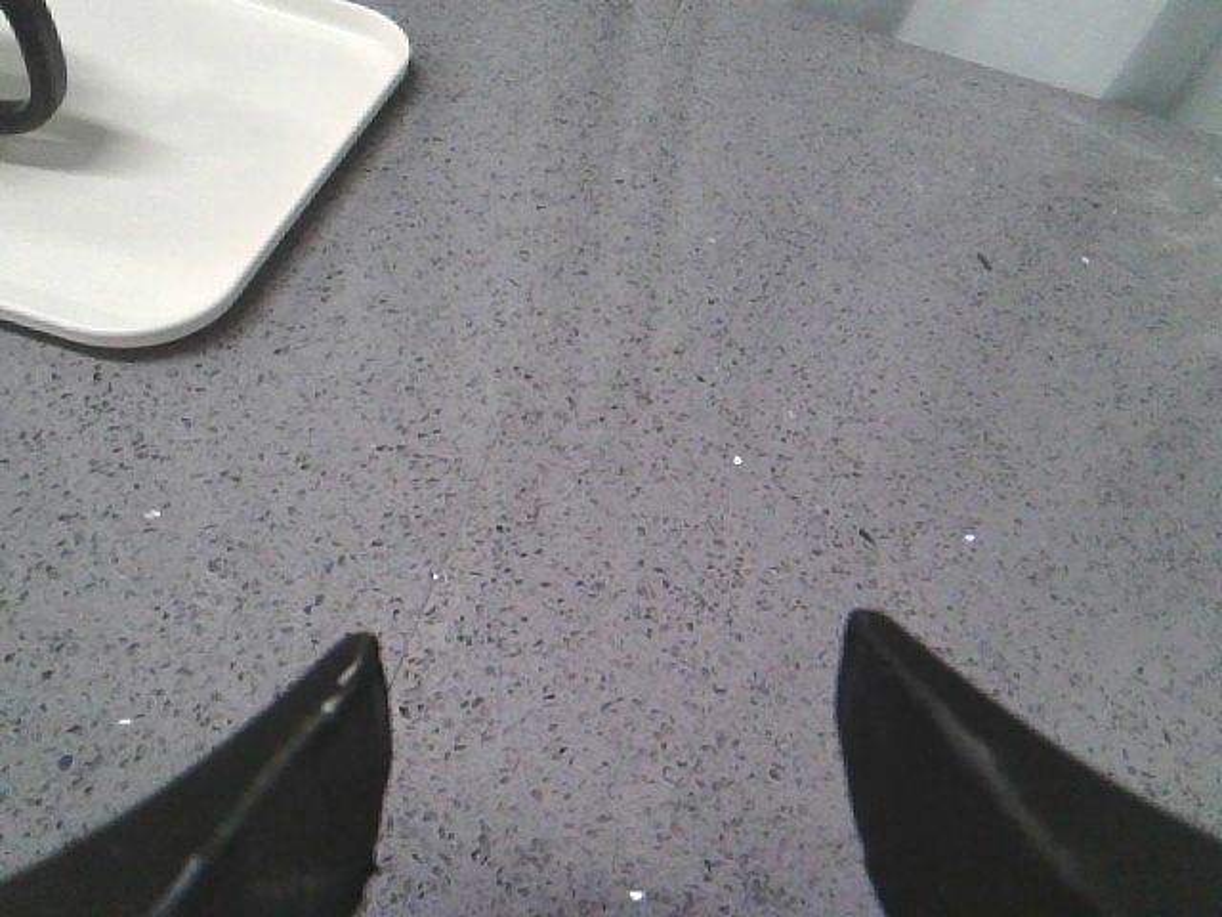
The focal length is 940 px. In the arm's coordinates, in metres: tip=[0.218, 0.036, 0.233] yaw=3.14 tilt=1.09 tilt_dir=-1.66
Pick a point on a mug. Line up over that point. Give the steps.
Mug: at (44, 104)
Going straight down, the gripper lands: below the image
Error right in the image ≈ -0.178 m
Error up in the image ≈ 0.242 m
Image right, in the arm's axes = (cos(yaw), sin(yaw)) = (cos(3.14), sin(3.14)) = (-1.000, 0.002)
Image up, in the arm's axes = (-sin(yaw), cos(yaw)) = (-0.002, -1.000)
Move = error right × image right + error up × image up = -0.178 × (-1.000, 0.002) + 0.242 × (-0.002, -1.000) = (0.178, -0.242) m
Goal = tip + move = (0.218, 0.036) + (0.178, -0.242) = (0.396, -0.206) m
Length of the move = √(0.178² + (-0.242)²) = 0.300 m
Already lined up (within 0.02 m)? 0.300 ≥ 0.02, so no
